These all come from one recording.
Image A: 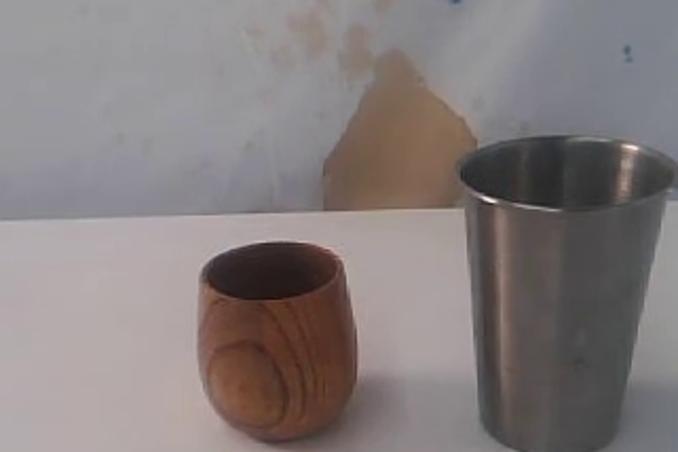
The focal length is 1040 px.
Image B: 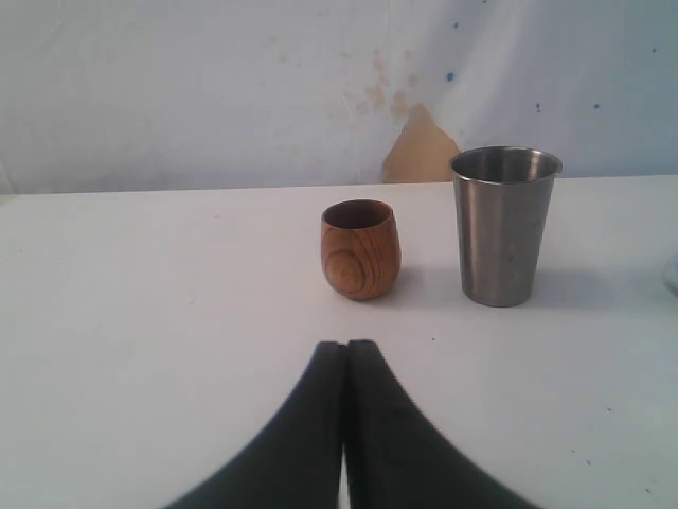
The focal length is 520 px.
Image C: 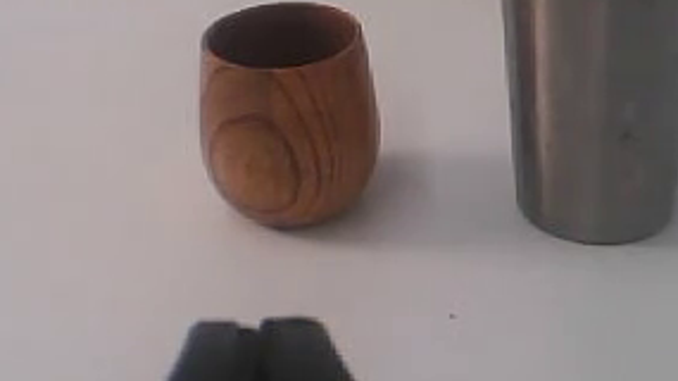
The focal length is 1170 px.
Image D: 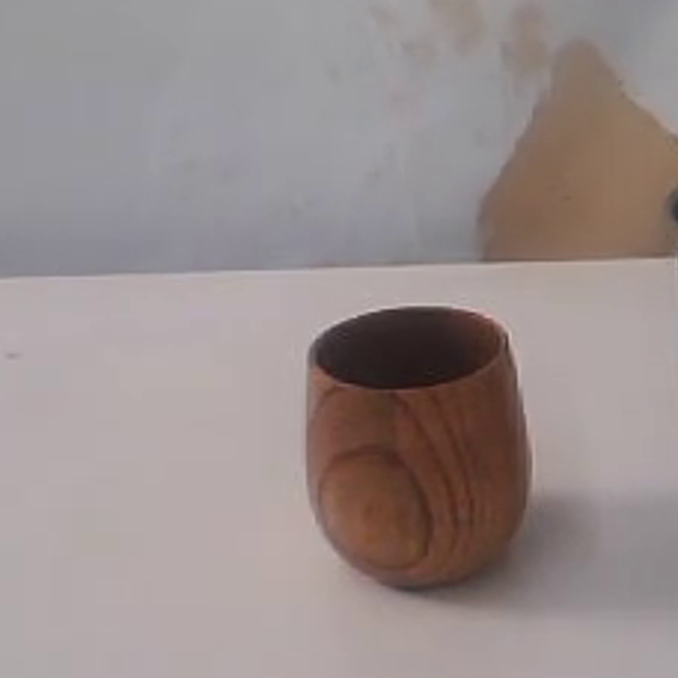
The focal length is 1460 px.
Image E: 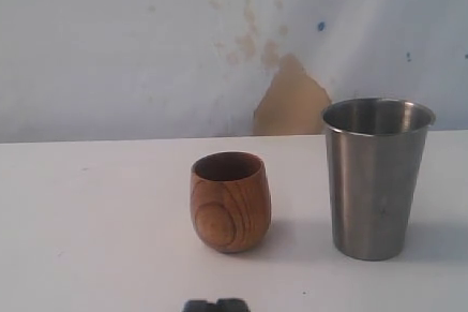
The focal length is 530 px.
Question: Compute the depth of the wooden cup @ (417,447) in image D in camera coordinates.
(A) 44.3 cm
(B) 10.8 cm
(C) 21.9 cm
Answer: (A)

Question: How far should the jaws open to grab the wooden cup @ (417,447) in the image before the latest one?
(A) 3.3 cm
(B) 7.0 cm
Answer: (B)

